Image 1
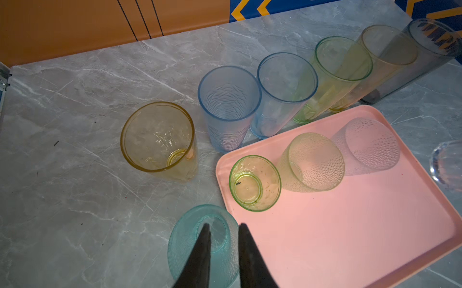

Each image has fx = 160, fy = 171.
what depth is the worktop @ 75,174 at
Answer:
11.9 in
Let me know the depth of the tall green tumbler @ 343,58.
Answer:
10.4 in
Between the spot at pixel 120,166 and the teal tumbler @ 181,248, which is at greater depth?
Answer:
The spot at pixel 120,166
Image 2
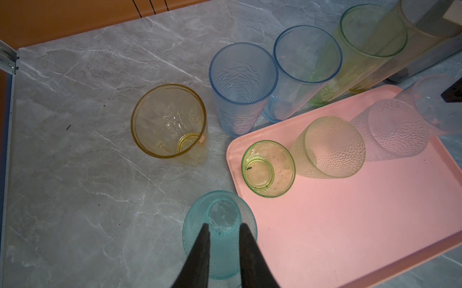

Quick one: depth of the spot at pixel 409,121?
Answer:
8.4 in
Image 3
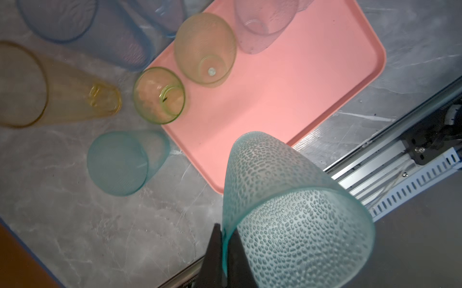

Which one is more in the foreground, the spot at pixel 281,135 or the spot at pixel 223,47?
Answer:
The spot at pixel 223,47
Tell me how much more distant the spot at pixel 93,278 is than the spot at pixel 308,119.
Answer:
2.1 in
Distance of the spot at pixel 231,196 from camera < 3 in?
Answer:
Nope
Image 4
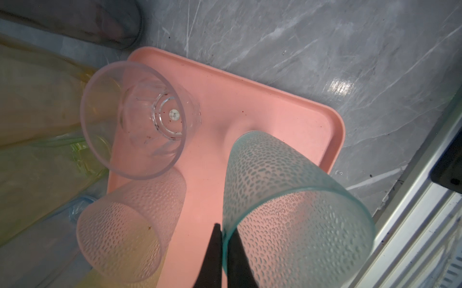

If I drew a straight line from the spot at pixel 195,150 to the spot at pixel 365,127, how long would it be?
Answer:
8.3 in
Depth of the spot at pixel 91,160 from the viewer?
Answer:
7.8 in
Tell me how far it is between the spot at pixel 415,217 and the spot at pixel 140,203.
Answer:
12.9 in
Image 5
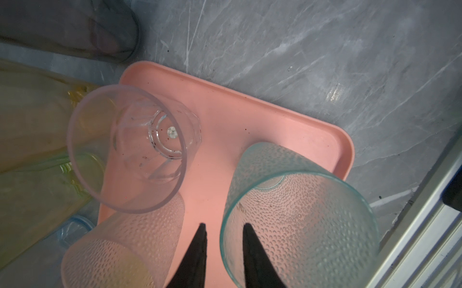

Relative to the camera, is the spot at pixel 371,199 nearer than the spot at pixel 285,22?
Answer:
Nope
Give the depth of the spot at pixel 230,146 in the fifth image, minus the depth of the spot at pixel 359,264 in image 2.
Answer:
-2.4 in
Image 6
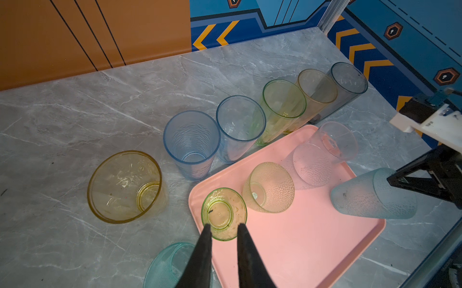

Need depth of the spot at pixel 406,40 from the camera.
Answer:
20.1 in
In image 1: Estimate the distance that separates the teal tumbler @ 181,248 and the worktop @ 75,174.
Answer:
10.8 in
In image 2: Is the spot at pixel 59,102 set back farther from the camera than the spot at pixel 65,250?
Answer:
Yep
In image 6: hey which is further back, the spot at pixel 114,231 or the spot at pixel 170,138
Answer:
The spot at pixel 114,231
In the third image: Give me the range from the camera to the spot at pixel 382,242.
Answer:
13.4 in
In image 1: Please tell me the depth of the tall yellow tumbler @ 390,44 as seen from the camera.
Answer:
10.7 in
